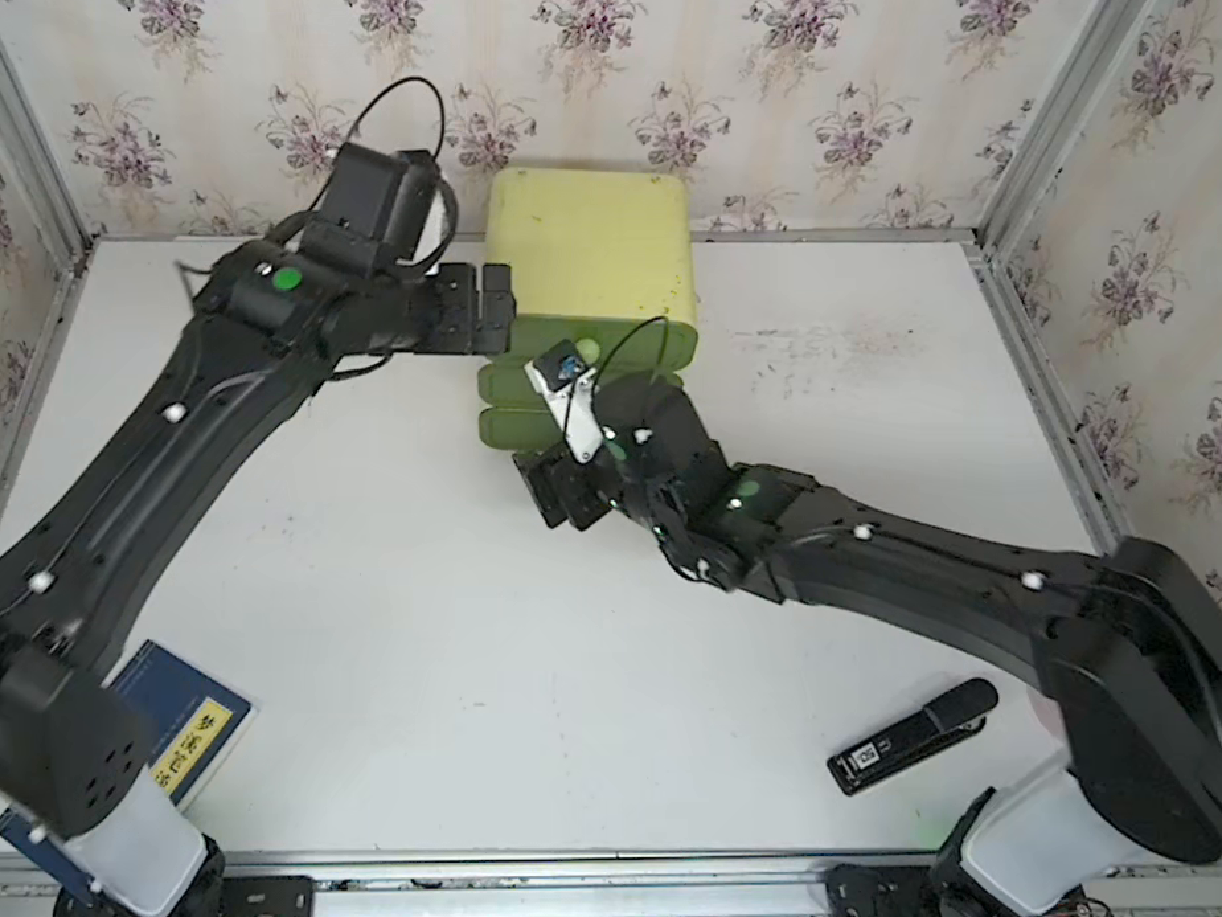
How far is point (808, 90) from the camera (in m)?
1.125
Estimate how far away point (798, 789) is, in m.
0.824
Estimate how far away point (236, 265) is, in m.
0.534
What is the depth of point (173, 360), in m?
0.500
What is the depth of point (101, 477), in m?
0.462
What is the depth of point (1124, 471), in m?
1.055
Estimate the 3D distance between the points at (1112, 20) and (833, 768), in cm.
81.3
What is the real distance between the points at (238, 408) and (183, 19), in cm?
69.3
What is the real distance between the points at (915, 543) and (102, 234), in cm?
105.9
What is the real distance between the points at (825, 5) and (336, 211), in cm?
70.5
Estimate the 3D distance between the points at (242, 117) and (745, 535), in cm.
77.4
